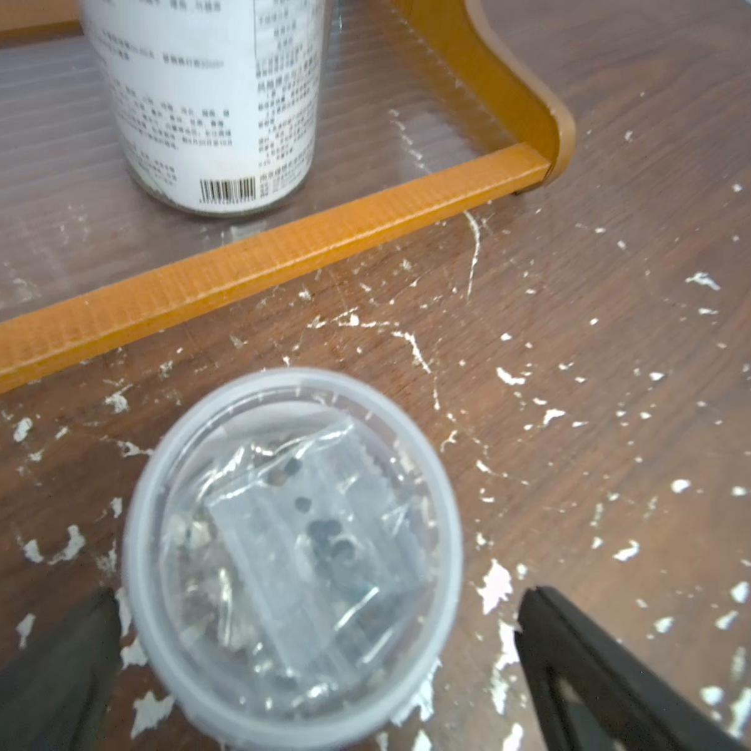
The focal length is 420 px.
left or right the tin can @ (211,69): left
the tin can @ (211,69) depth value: 124 millimetres
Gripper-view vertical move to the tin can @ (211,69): up
